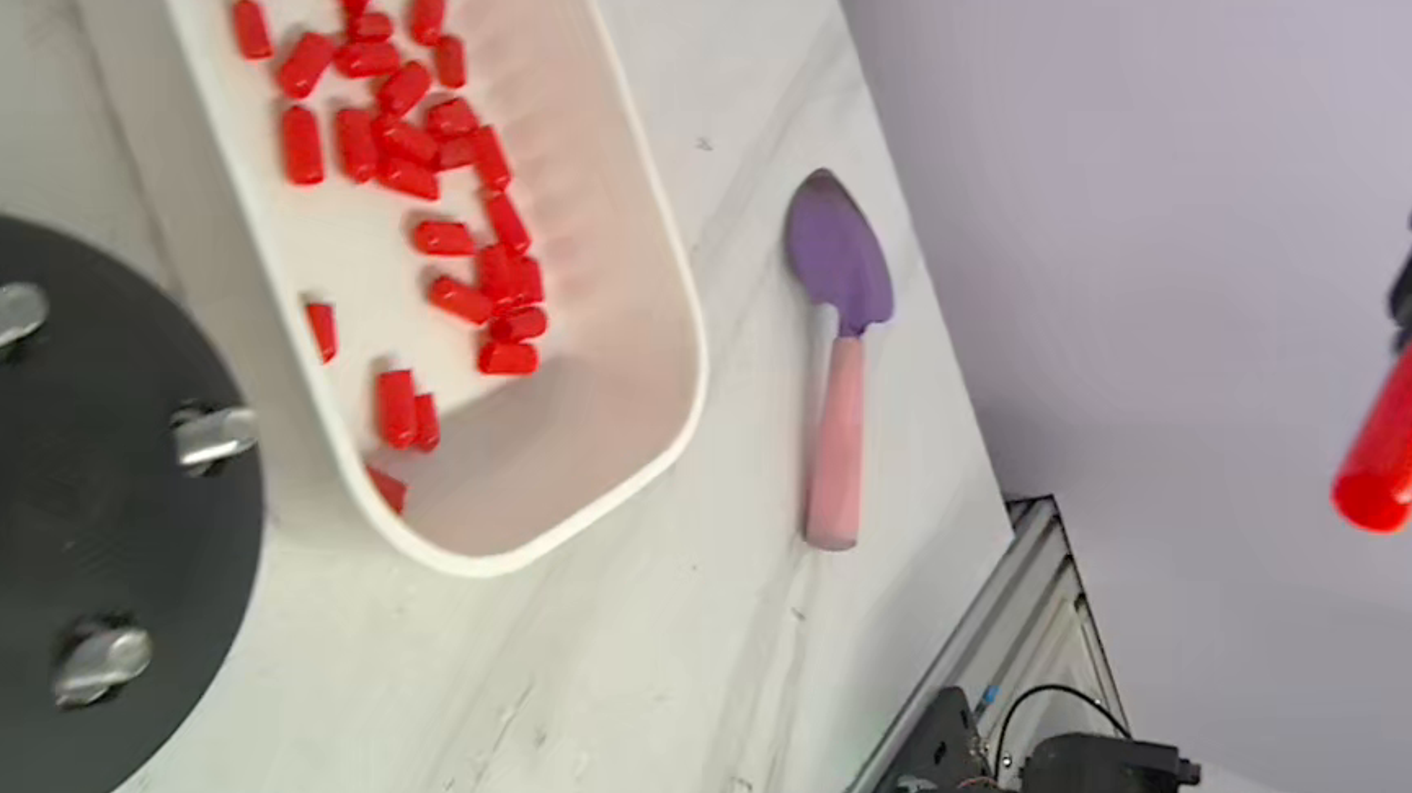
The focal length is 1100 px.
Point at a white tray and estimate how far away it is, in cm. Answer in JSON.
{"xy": [632, 346], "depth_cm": 42.5}
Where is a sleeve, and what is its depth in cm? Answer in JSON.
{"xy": [1403, 433], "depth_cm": 13.0}
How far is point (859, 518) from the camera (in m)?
0.555
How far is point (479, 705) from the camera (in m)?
0.379
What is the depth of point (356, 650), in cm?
34.7
